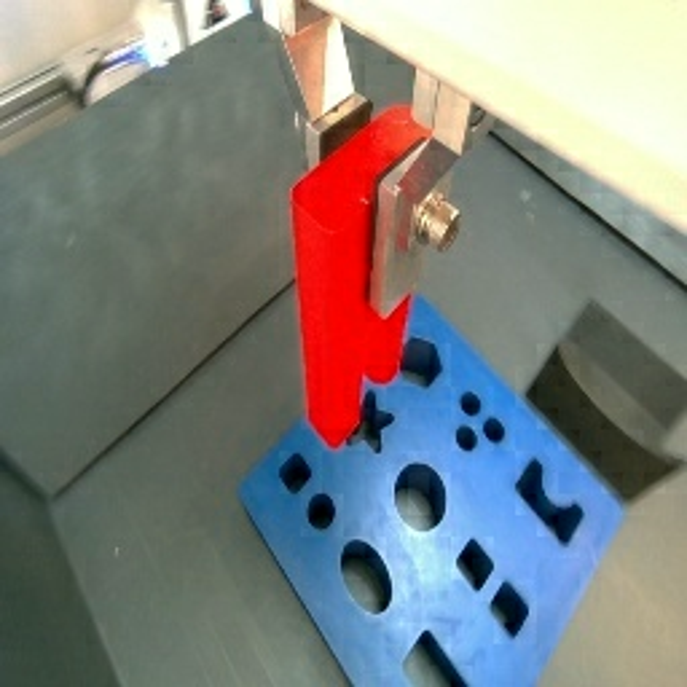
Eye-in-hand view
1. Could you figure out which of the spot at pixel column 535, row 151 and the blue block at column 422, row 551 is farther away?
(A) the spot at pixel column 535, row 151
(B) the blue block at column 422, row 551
(A)
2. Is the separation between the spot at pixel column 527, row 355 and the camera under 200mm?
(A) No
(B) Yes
(A)
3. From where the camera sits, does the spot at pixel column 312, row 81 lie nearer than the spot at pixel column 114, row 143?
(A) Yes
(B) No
(A)
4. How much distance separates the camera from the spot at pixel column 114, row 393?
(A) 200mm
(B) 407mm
(B)
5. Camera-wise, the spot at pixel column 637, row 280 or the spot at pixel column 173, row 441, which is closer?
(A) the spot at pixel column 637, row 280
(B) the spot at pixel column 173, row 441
(B)
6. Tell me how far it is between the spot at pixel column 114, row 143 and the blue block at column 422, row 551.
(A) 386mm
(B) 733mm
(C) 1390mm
(A)
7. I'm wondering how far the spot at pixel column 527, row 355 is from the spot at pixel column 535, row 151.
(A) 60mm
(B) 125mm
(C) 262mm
(C)
